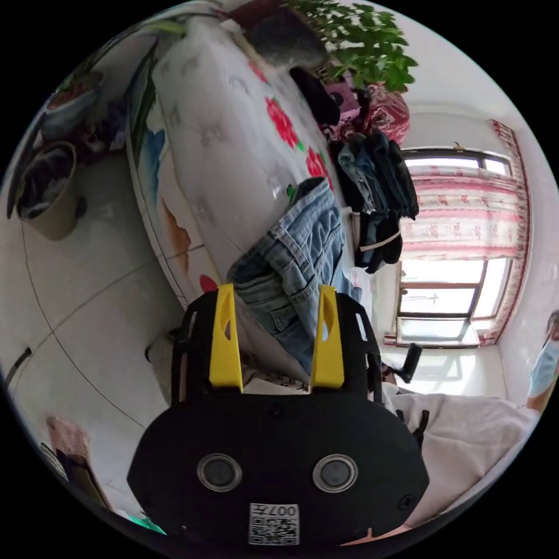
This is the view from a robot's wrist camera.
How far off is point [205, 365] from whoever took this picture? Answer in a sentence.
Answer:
Along the camera's viewing axis, point [205, 365] is 65 mm out.
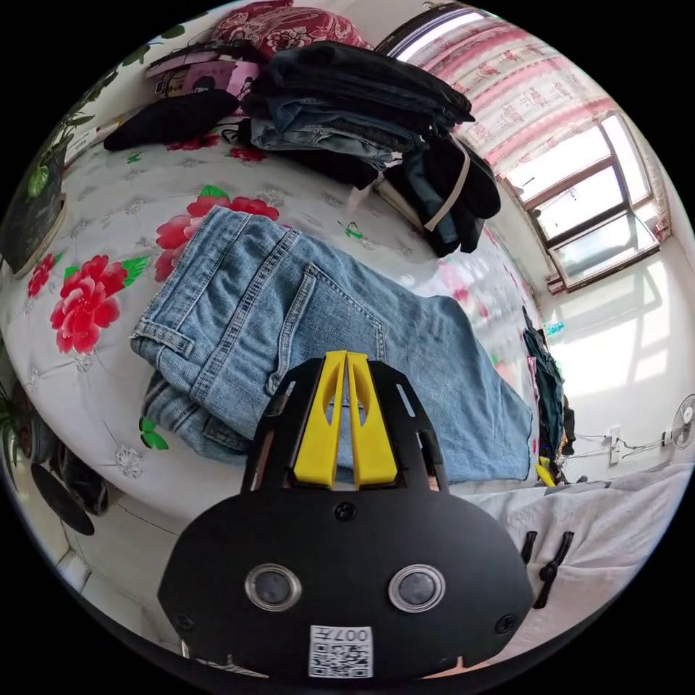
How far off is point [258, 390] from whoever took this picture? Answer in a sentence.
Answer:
Along the camera's viewing axis, point [258, 390] is 199 mm out.
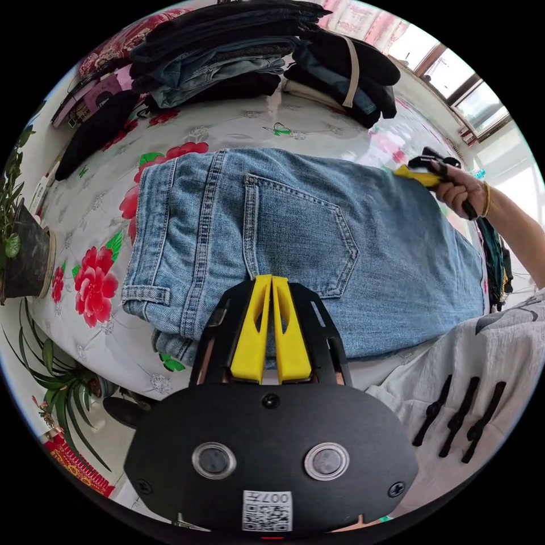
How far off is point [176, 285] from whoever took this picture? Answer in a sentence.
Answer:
Along the camera's viewing axis, point [176, 285] is 164 mm out.
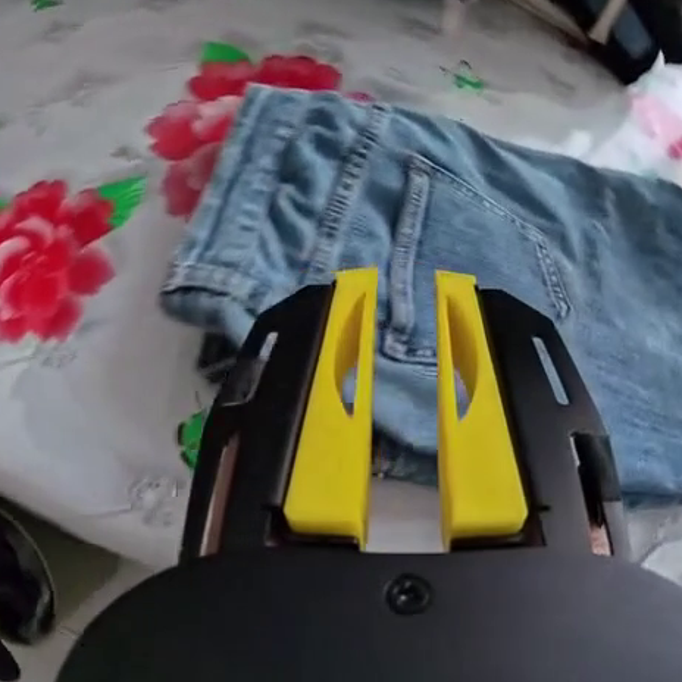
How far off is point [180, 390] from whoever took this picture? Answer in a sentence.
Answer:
Along the camera's viewing axis, point [180, 390] is 319 mm out.
